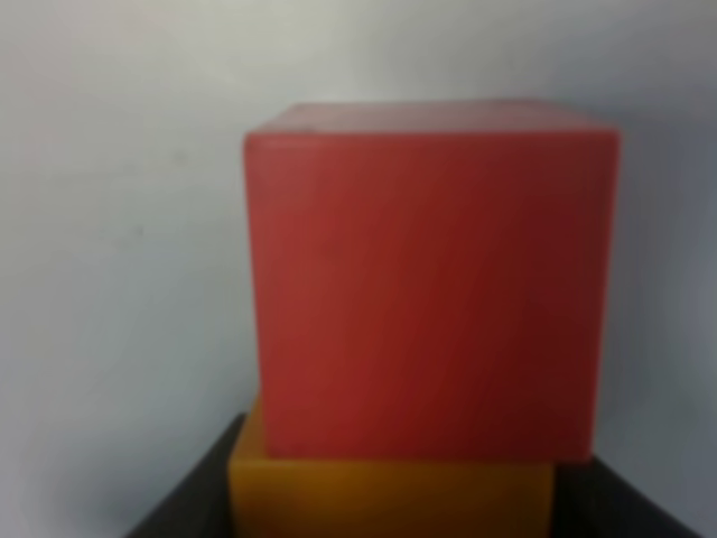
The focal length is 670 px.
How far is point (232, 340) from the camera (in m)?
0.123
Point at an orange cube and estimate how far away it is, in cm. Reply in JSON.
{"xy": [392, 500], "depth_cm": 9.3}
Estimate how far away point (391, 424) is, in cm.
8.8
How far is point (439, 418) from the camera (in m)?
0.087
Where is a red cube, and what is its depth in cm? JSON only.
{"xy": [431, 280], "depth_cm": 8.0}
